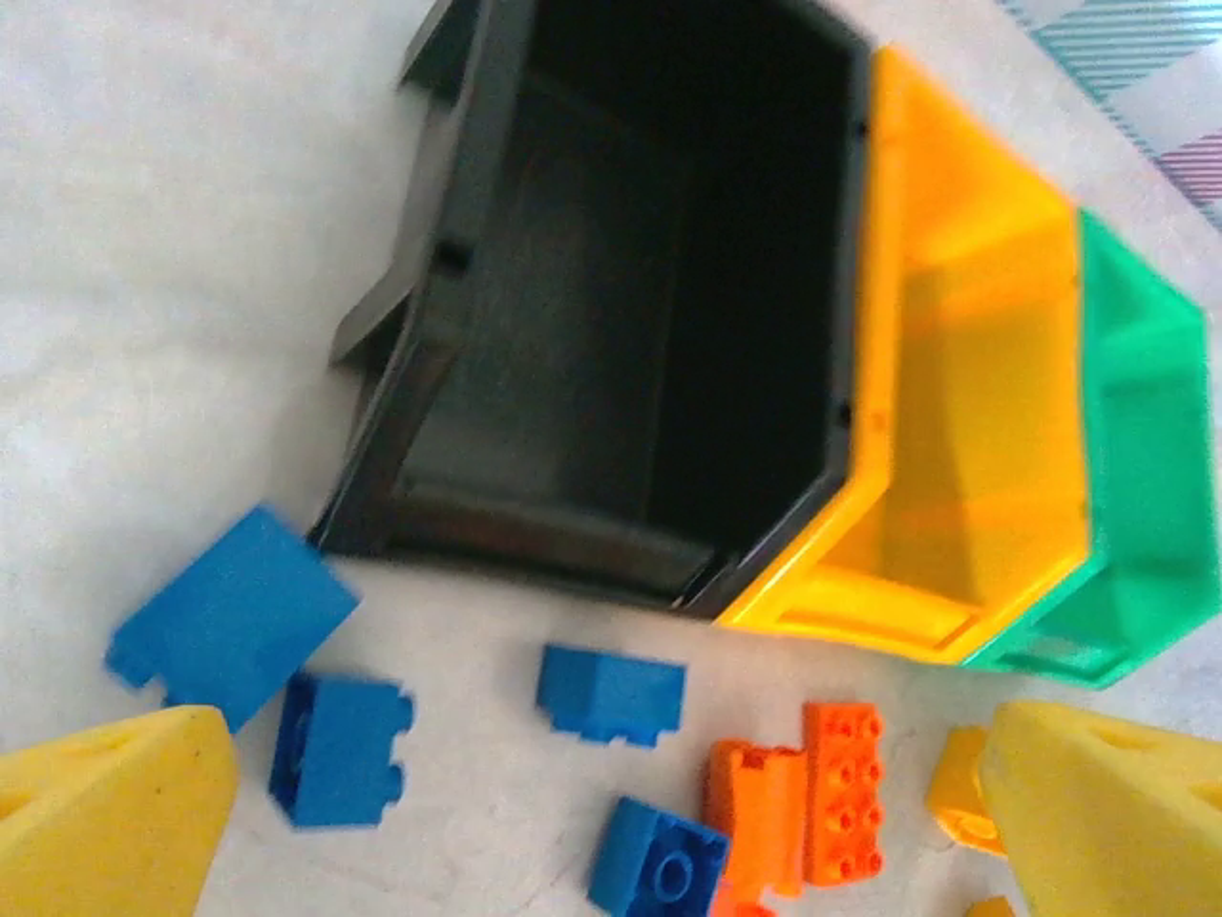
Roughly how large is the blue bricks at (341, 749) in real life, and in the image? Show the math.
True size: about 3.2 cm
Edge pixels: (330, 826), (352, 677)
Size in the image = sqrt((352 - 330)^2 + (826 - 677)^2) = 151 px
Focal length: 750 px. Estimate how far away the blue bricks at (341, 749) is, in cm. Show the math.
Depth = focal length * true size / size in the image = 750 * 3.2 / 151 = 15.9 cm
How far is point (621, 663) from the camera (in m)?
0.207
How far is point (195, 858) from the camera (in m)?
0.085
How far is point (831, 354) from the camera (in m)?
0.199
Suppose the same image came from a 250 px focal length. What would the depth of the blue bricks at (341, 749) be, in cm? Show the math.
Depth = focal length * true size / size in the image = 250 * 3.2 / 151 = 5.3 cm
